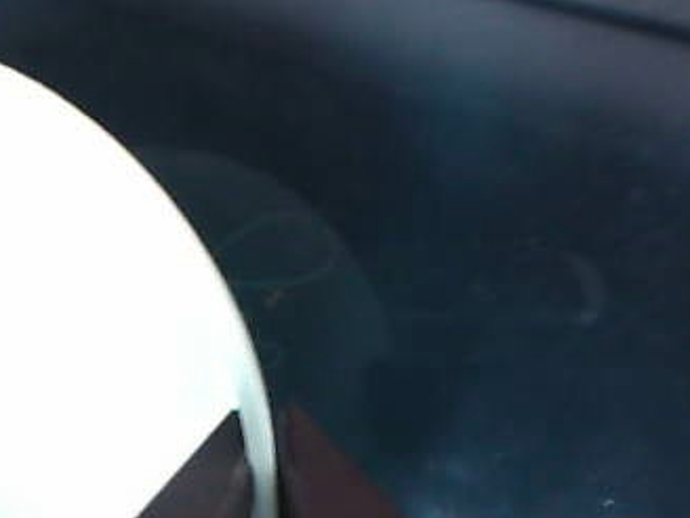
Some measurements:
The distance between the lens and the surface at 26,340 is 6 in.
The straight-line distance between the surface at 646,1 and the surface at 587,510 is 3 in.
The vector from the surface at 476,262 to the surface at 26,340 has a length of 3 in.
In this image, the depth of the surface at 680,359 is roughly 6 in.
